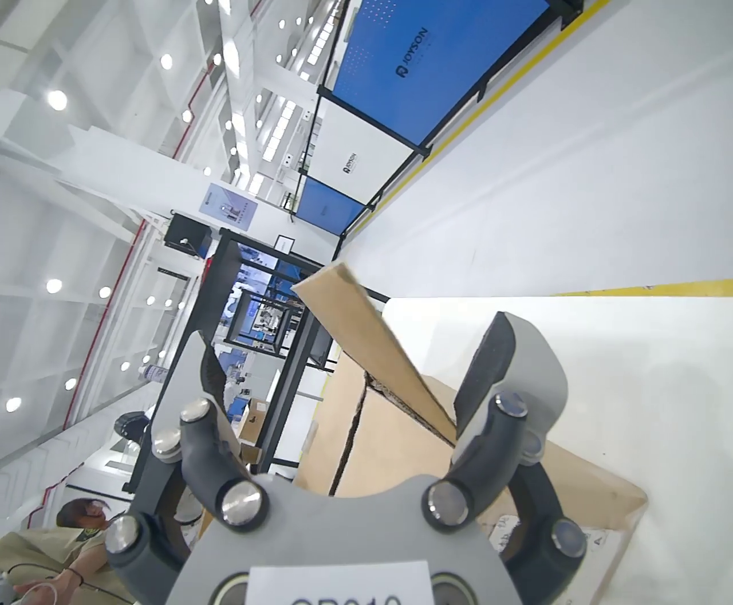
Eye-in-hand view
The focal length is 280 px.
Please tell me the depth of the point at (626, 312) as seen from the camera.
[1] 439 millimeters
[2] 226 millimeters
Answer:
[2]
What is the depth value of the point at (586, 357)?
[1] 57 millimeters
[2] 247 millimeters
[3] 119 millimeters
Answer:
[2]
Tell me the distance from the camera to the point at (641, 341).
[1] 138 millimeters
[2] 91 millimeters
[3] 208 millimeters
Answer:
[3]
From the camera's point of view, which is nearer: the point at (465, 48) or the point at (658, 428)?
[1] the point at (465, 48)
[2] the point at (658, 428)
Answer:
[2]
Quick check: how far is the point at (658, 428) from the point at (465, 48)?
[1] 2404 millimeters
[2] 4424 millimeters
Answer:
[1]
